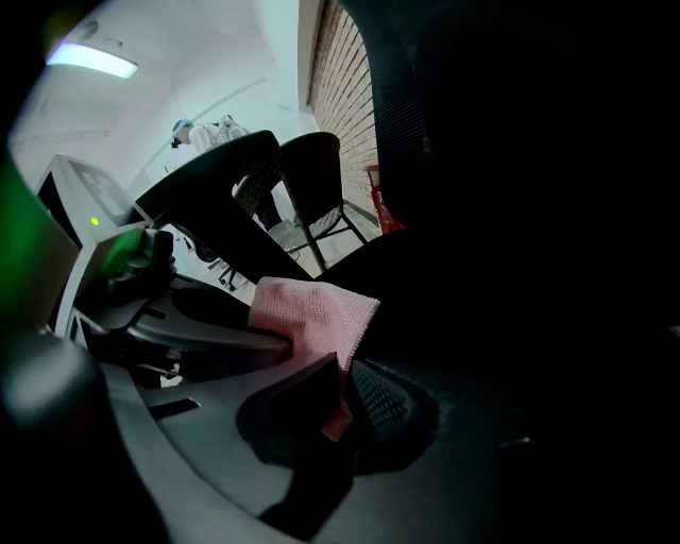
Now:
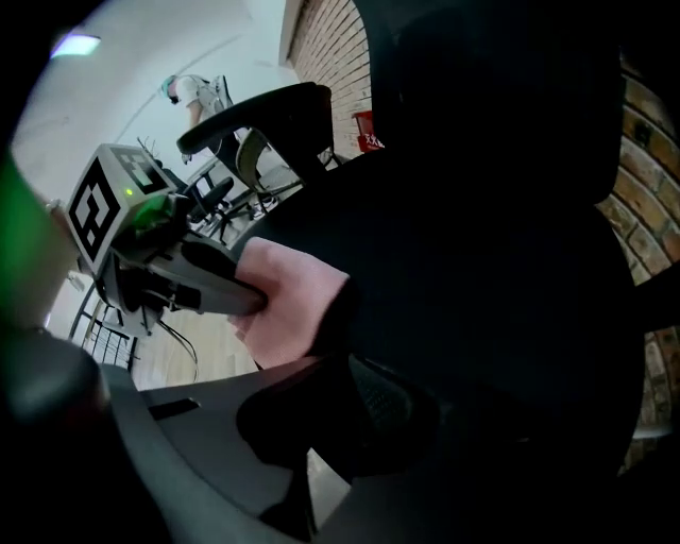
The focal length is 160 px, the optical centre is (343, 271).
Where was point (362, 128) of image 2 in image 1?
[374, 181]
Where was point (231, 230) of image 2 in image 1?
hidden
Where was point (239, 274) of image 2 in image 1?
moved
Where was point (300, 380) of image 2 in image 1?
on the gripper
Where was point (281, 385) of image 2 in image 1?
on the gripper
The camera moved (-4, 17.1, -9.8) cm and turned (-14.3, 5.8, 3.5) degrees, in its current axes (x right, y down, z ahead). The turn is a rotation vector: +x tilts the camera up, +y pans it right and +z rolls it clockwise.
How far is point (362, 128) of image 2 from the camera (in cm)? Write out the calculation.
Match in image 1: (374, 181)
Lens distortion: too large to triangulate
Depth by eye ≈ 56.2 cm
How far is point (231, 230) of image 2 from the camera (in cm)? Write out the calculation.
Match in image 1: hidden, so can't triangulate
Depth by eye ≈ 165.2 cm
